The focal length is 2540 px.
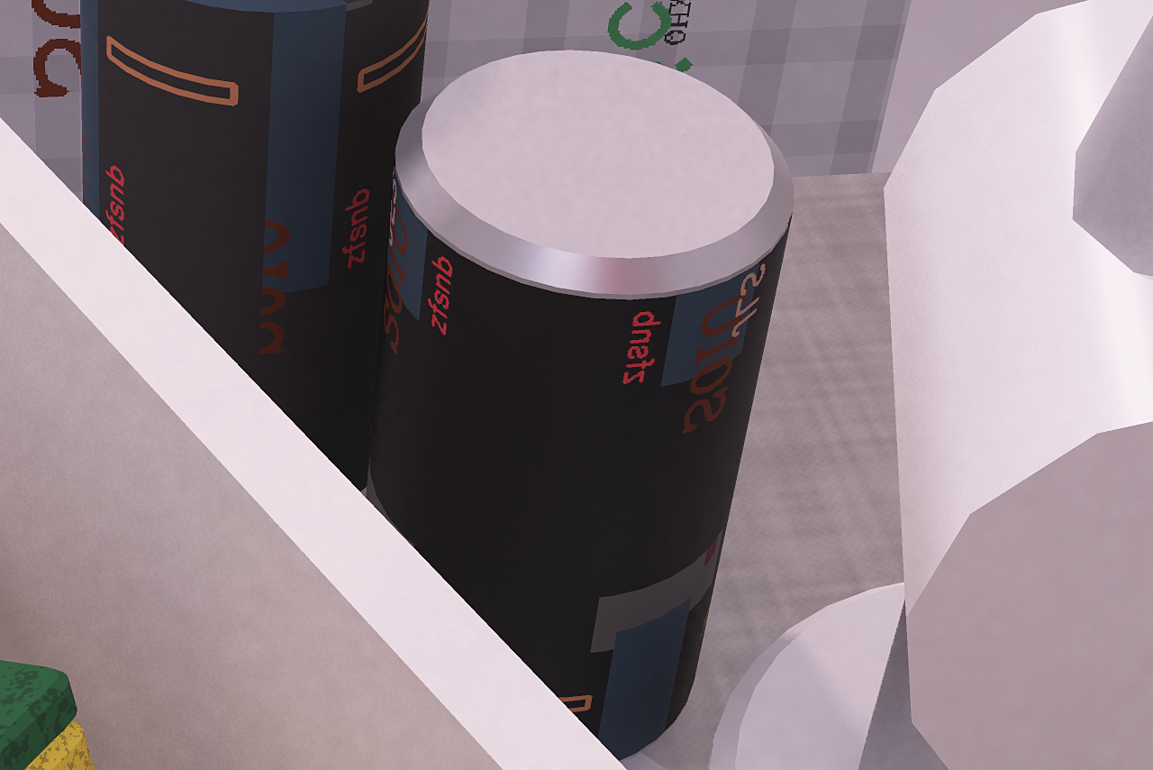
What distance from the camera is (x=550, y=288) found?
39.3 cm

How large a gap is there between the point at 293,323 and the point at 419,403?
2.27 inches

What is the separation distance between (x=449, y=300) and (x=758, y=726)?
0.096m

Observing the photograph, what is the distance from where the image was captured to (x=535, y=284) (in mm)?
393

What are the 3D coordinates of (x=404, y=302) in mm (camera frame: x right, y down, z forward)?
(-28, -14, 416)

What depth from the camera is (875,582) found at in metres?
0.523

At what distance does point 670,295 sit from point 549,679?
87 millimetres

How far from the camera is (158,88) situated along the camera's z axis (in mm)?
440

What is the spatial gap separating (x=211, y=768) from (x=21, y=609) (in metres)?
0.050

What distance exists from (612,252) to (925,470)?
0.070m

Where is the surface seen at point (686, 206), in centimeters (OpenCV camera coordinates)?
(1.8, -2.8, 40.6)

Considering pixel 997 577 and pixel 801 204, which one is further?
pixel 801 204

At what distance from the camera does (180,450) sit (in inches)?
11.23

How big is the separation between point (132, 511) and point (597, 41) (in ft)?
1.325

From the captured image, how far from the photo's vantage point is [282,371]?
1.570 ft

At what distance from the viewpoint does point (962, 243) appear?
0.367 m

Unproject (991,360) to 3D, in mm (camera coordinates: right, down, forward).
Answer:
(56, -3, 343)

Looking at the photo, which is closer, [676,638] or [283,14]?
[283,14]

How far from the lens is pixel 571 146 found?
1.360 feet

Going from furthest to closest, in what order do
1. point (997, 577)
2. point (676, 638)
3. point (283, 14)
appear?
point (676, 638), point (283, 14), point (997, 577)

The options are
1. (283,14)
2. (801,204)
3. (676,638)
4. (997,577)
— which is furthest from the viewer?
(801,204)

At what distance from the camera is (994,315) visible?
0.349 m
